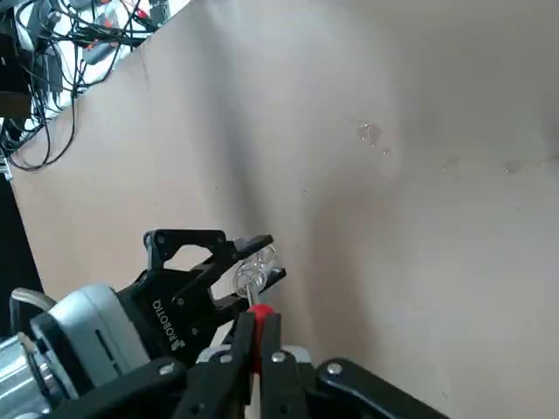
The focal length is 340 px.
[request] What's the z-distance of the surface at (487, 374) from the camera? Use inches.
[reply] roughly 15.6 in
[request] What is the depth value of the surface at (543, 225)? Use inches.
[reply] roughly 13.4 in
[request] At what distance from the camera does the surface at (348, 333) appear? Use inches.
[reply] roughly 19.5 in
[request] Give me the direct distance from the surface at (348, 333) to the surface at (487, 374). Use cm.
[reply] roughly 17.7 cm
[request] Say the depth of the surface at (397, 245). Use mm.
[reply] roughly 428 mm
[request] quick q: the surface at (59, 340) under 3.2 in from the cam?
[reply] no
